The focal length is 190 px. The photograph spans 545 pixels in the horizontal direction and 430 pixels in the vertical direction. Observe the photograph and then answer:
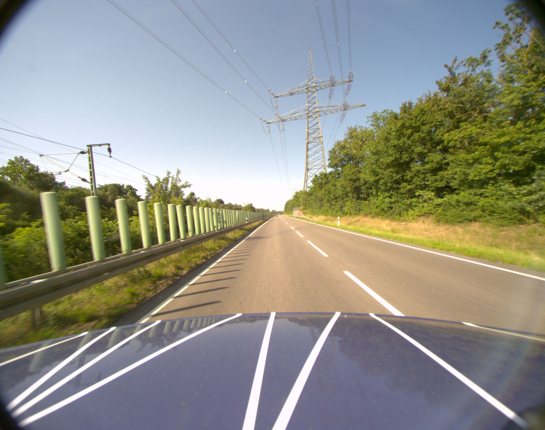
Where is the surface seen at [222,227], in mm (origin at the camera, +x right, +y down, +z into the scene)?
(-3265, 682, 12148)

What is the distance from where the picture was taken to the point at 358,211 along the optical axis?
77.1 ft

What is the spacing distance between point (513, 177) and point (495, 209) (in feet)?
5.14

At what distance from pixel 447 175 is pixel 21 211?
46.0 metres

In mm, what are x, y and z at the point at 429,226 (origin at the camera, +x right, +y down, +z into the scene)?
(10023, 600, 12276)

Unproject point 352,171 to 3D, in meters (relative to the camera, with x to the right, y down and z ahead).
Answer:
(8.95, -5.25, 21.79)

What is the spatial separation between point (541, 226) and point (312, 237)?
965 centimetres

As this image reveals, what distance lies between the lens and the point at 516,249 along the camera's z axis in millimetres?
6965

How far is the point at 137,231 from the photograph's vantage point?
15.9 ft

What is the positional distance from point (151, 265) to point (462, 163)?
16277mm

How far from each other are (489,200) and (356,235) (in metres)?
6.67

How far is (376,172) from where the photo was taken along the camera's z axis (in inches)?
669

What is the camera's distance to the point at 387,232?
45.9 ft

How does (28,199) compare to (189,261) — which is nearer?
(189,261)

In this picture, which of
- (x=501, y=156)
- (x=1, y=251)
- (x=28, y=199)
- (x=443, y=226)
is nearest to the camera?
(x=1, y=251)

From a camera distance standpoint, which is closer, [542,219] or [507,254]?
[507,254]

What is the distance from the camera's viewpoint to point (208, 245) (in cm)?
1006

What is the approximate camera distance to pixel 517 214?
26.6 ft

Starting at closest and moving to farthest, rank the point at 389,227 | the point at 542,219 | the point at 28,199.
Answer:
the point at 542,219
the point at 389,227
the point at 28,199

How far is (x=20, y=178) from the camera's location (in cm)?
3515

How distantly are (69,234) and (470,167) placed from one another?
18.0 metres

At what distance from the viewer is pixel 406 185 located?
48.8 ft
